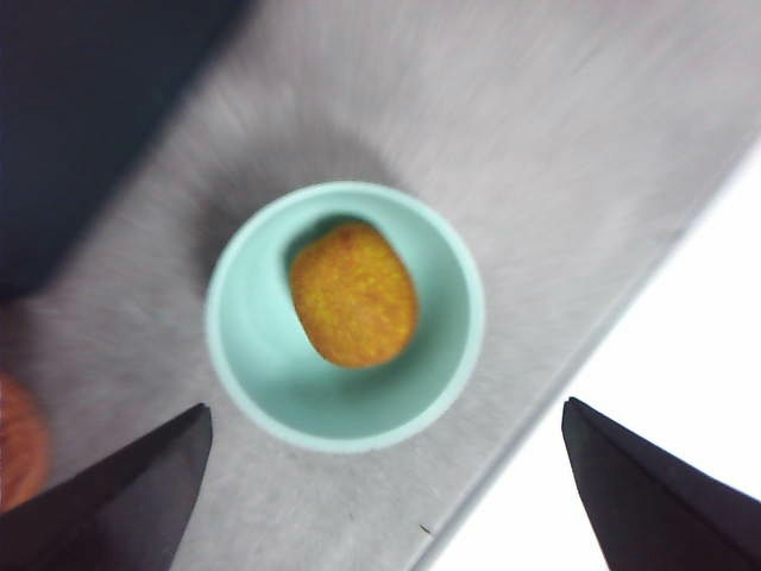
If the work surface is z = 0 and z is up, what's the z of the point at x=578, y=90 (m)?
0.000 m

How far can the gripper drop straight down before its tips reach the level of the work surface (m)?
0.168 m

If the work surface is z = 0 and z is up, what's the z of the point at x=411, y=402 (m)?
0.041 m

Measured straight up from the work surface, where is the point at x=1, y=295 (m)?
0.000 m

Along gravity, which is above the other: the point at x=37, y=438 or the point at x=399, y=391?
the point at x=37, y=438

